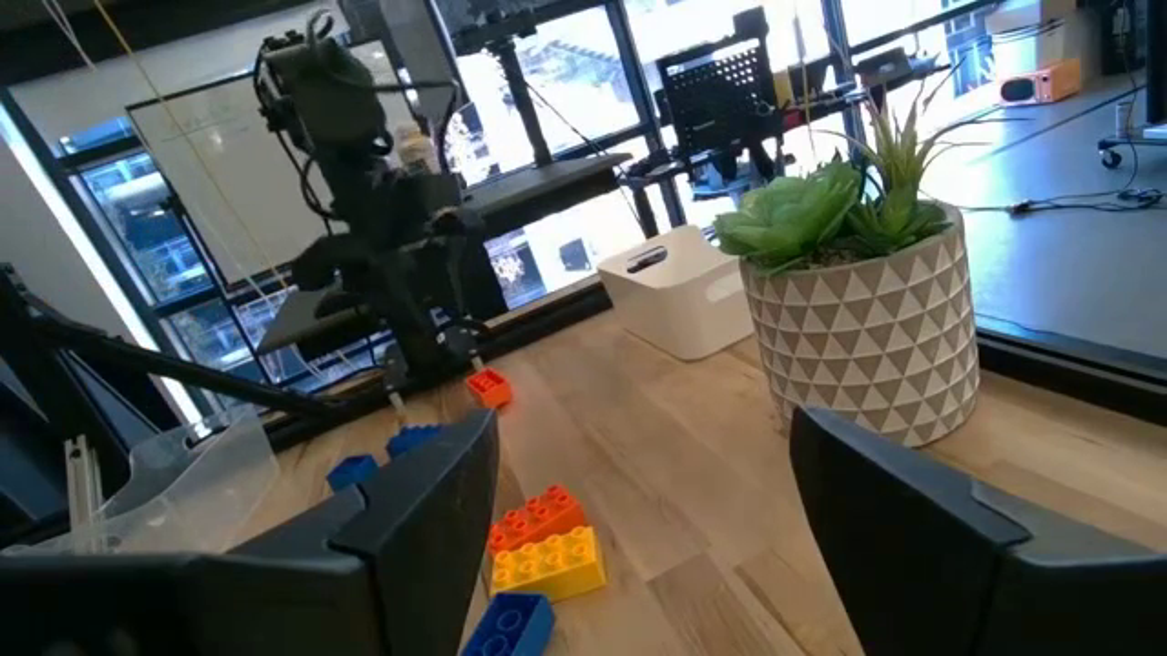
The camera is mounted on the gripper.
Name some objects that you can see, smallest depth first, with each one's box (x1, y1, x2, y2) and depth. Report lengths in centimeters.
1. patterned plant pot: [742, 206, 979, 446]; 32.8 cm
2. green succulent plant: [846, 188, 950, 257]; 32.9 cm
3. yellow toy brick: [491, 527, 605, 601]; 33.5 cm
4. green succulent plant: [715, 162, 862, 273]; 34.4 cm
5. orange toy brick: [487, 485, 587, 556]; 38.4 cm
6. clear plastic container: [4, 406, 279, 556]; 51.8 cm
7. white plastic bin: [600, 226, 753, 361]; 53.5 cm
8. whiteboard: [128, 42, 412, 282]; 262.7 cm
9. orange box: [997, 58, 1081, 106]; 377.7 cm

